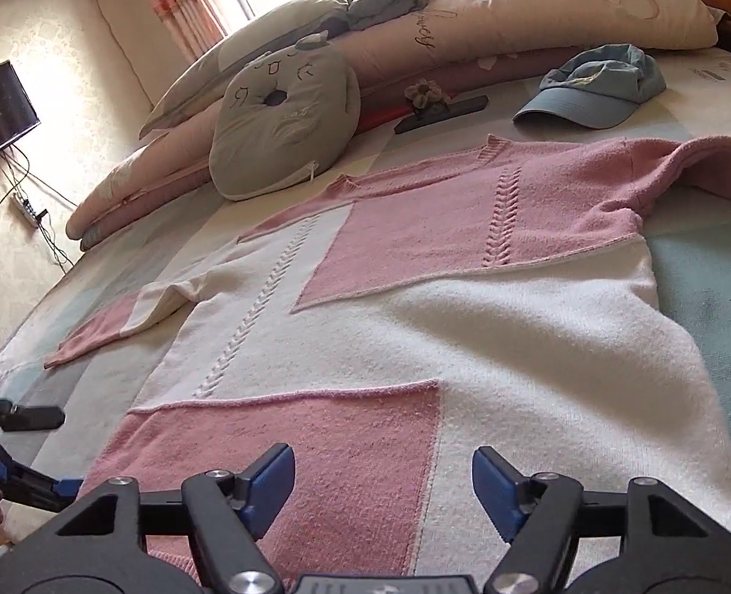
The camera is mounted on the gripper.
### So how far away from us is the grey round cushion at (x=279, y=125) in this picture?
It's 73 cm away.

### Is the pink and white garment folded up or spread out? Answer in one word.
spread

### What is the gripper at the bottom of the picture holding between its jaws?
nothing, it's empty

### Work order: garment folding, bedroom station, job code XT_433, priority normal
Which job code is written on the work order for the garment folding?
XT_433

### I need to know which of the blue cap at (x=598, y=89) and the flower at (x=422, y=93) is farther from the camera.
The flower is further.

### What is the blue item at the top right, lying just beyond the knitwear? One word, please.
cap

